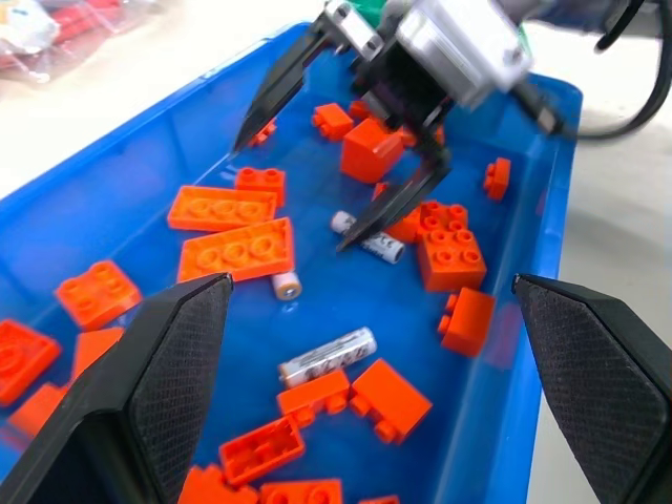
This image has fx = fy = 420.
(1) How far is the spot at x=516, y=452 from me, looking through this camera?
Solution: About 12 centimeters.
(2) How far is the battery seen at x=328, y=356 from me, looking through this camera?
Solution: About 18 centimeters.
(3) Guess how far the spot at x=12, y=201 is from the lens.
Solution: About 17 centimeters.
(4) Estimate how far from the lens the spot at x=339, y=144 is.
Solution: About 31 centimeters.
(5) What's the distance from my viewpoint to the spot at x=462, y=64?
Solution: About 15 centimeters.
